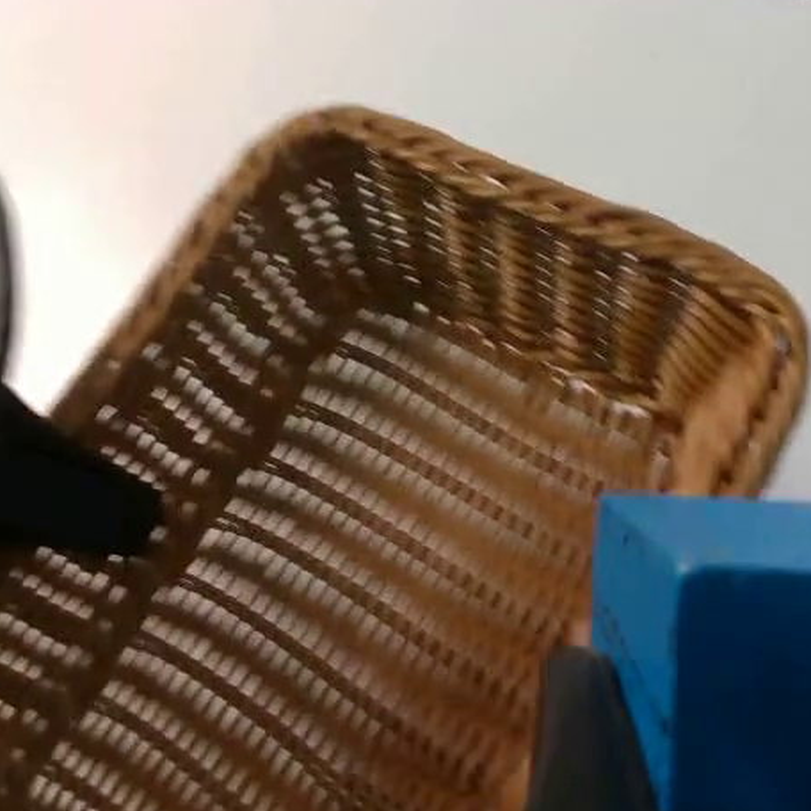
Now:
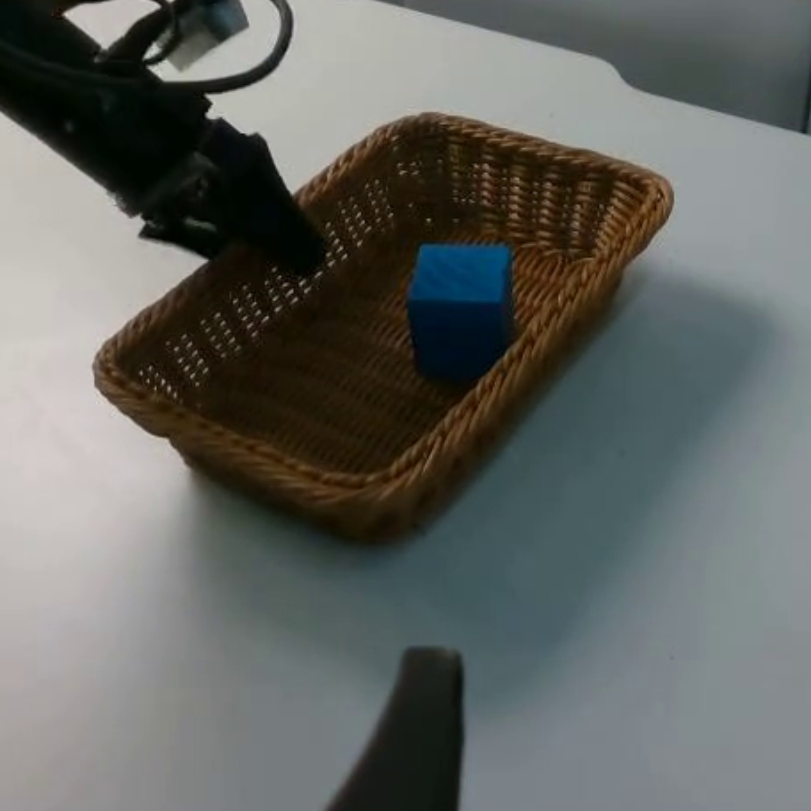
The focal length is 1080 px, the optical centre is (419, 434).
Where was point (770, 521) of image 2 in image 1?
out of view
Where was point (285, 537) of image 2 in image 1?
out of view
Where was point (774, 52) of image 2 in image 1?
out of view
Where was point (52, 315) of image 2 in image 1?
hidden
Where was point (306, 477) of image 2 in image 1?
out of view
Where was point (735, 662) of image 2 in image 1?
out of view
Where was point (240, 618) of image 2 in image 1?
out of view
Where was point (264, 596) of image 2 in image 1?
out of view
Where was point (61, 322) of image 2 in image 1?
hidden
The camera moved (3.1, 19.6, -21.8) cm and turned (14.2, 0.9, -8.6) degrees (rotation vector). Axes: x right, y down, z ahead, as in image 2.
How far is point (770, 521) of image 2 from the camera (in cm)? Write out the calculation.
In image 1: out of view, so can't triangulate
Estimated depth ≈ 51.7 cm
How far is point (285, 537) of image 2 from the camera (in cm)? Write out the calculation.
In image 1: out of view, so can't triangulate
Estimated depth ≈ 53.3 cm
